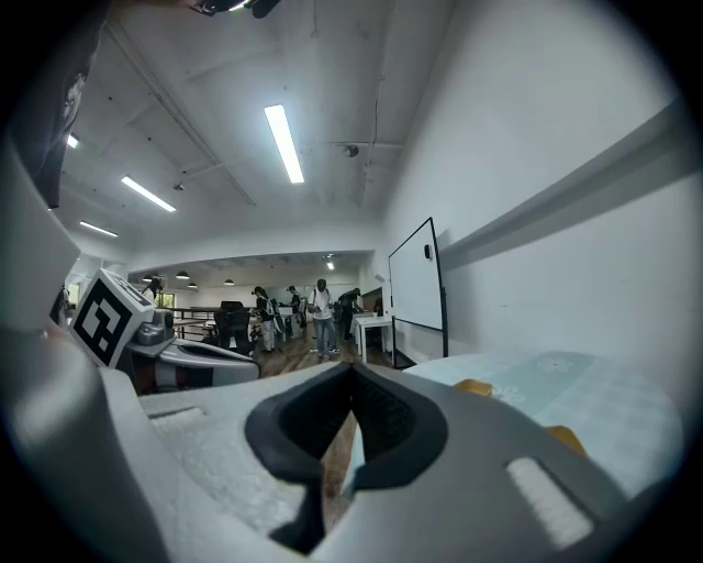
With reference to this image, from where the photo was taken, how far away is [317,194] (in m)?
3.183

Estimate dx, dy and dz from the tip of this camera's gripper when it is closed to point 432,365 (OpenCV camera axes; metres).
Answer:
(0.407, 0.380, 0.637)

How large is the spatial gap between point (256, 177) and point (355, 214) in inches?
84.72

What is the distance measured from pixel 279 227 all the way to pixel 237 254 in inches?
42.08

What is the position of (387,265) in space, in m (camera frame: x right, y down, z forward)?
(0.703, -0.312, 3.416)

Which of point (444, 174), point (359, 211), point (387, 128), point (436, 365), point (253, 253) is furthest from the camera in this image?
point (359, 211)

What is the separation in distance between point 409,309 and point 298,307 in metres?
4.182

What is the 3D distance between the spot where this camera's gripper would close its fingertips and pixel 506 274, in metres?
1.242

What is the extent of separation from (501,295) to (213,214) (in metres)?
5.114

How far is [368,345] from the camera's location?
12.310ft

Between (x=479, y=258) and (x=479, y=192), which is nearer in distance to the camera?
(x=479, y=192)

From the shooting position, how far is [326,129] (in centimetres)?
171.5

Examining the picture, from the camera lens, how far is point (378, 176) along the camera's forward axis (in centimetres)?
260.1

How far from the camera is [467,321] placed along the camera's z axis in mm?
1248

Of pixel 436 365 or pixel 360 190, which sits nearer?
pixel 436 365

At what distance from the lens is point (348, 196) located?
3.426 meters

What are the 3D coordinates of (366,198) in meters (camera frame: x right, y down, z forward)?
(0.268, -1.724, 3.274)

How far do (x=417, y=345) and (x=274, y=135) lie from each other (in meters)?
3.212

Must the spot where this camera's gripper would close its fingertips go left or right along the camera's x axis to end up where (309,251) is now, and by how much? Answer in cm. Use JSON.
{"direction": "left", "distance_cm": 90.1}

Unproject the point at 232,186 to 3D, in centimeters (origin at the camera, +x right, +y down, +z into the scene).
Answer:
(-245.7, -190.8, 265.6)

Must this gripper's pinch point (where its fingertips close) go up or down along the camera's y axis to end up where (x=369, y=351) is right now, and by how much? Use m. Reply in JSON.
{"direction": "down", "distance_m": 1.526}

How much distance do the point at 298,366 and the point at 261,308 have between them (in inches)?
64.12

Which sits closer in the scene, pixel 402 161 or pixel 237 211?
pixel 402 161

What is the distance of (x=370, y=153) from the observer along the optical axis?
2003 mm

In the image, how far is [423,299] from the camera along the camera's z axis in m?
1.471

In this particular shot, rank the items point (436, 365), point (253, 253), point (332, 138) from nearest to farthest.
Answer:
point (436, 365) → point (332, 138) → point (253, 253)

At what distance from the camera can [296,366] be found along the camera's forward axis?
277.3 cm
